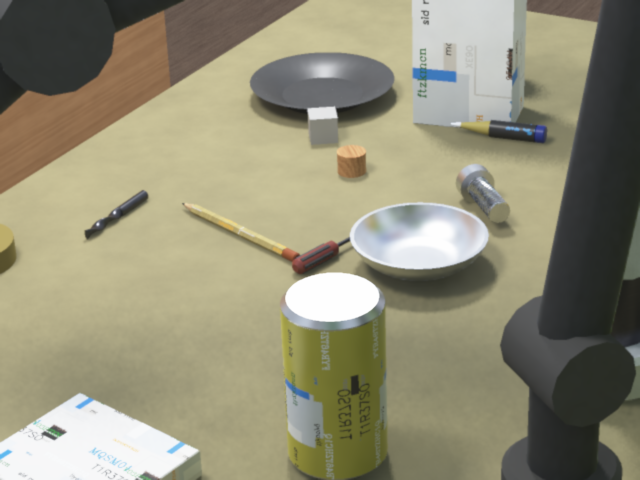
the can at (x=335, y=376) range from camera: 97.3 cm
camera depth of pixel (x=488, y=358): 113.8 cm
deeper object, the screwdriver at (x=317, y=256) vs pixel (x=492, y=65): Pixel (x=492, y=65)
